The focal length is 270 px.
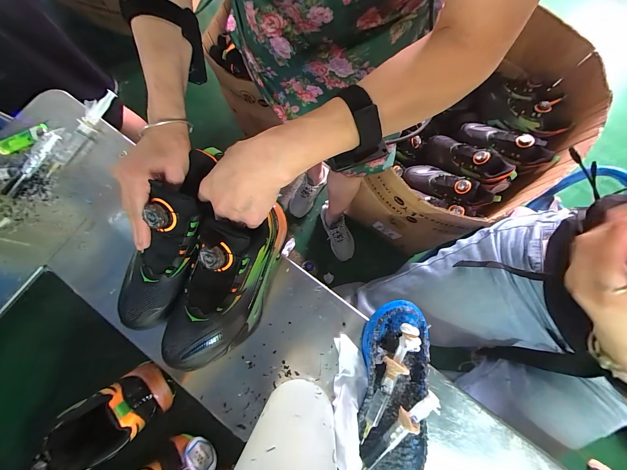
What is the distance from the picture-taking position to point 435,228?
75.7 centimetres

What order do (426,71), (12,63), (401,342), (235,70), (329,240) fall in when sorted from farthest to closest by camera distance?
(329,240), (235,70), (12,63), (401,342), (426,71)

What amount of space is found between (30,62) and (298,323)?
721 millimetres

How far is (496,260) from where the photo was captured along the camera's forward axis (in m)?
0.519

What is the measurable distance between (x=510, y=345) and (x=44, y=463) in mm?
716

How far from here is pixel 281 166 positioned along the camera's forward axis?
0.889ft

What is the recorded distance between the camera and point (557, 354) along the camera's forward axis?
1.519ft

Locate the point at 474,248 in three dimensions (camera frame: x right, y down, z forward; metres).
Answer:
(0.338, 0.029, 0.564)

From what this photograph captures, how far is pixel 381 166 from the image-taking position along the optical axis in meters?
0.637

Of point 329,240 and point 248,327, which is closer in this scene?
point 248,327

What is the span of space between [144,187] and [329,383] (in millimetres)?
348

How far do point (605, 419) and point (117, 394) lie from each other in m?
0.721

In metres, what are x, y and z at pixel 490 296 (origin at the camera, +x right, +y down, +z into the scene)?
(0.345, 0.120, 0.525)

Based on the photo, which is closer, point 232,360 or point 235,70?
point 232,360

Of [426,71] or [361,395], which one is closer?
[426,71]

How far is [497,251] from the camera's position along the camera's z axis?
527 mm

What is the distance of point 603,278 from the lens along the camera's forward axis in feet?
0.752

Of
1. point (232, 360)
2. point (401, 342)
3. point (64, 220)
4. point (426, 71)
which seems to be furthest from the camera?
point (64, 220)

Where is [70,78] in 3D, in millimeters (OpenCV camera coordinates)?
(-514, -332, 569)

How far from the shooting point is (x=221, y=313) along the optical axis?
13.16 inches

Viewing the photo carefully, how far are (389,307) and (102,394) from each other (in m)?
0.387

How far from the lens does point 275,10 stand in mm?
440

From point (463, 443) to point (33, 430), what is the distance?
2.300ft
